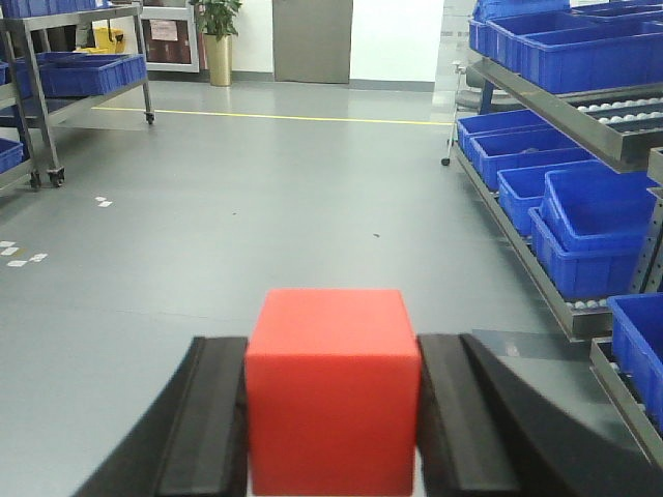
Between the bright red block located at (332, 388) and the spot at (516, 84), the greater distance from the camera belongs to the spot at (516, 84).
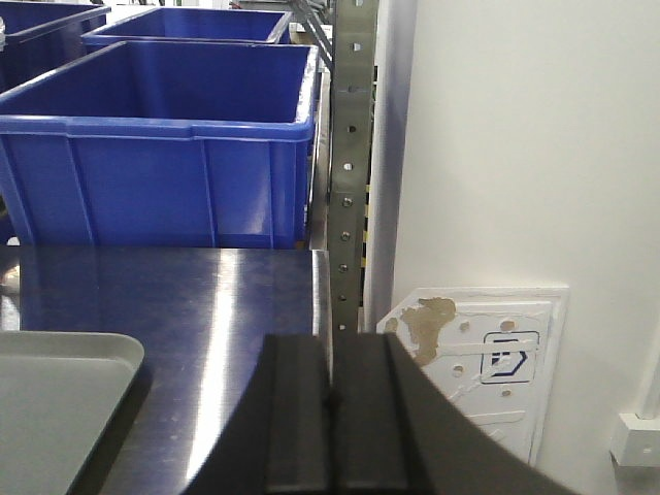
Between the white wall located at (515, 144) and the spot at (126, 276), the greater distance from the camera belongs to the white wall located at (515, 144).
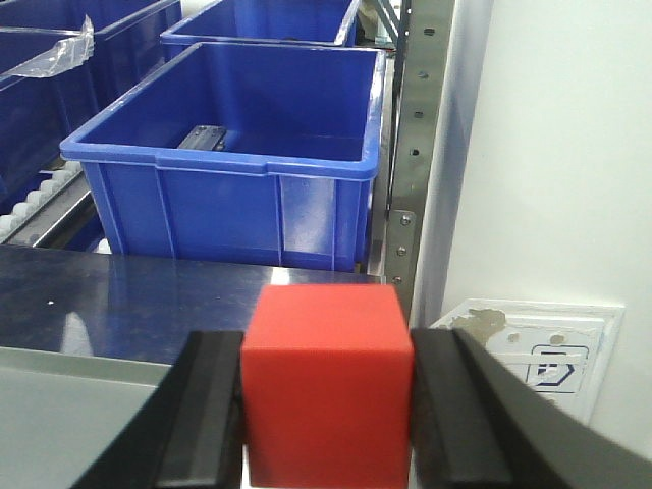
Between the red block located at (328, 371) and the socket plate located at (541, 351), the greater distance from the camera belongs to the socket plate.
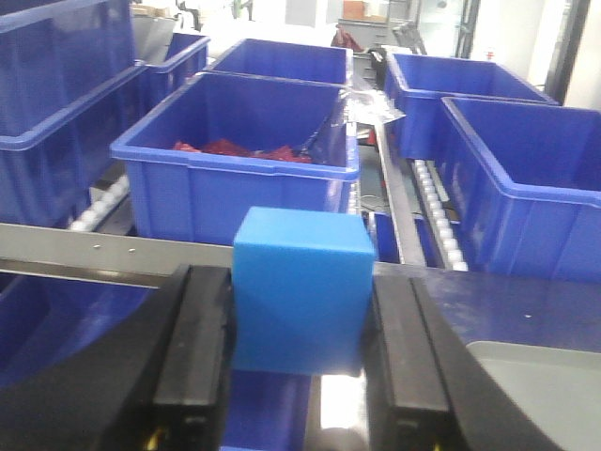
Between the spot at (94, 79) and the blue block located at (301, 287), the greater distance from the camera belongs to the spot at (94, 79).
